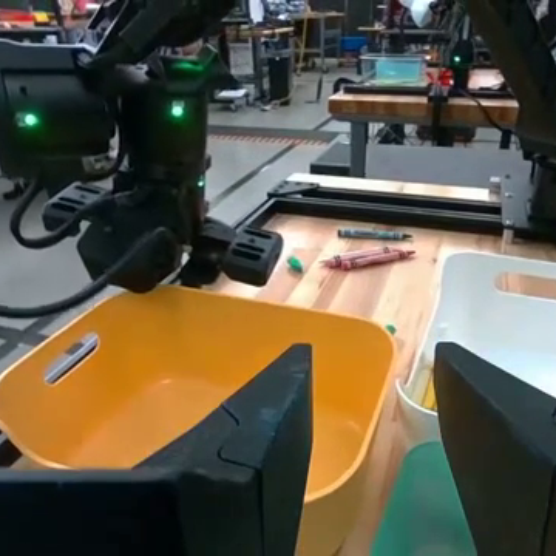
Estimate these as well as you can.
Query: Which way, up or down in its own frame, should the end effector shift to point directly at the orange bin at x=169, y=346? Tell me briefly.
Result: Move down.
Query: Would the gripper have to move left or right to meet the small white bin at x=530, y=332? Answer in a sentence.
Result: In the photo, the small white bin at x=530, y=332 is found to the right of the gripper.
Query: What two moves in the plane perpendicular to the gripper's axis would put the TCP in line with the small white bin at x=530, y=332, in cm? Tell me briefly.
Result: Shift 14.8 cm to the right and 12.0 cm down.
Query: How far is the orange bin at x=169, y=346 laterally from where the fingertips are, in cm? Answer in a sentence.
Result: The side offset from the fingertips to the orange bin at x=169, y=346 works out to 13.2 cm to the left.
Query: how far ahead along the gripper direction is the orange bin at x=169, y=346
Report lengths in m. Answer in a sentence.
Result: The forward distance from the fingertips along the tool axis to the orange bin at x=169, y=346 is 0.235 m.
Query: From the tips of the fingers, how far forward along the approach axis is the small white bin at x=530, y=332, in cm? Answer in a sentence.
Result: The forward offset of the small white bin at x=530, y=332 from the gripper's fingertips along the gripper's pointing direction is 26.8 cm.
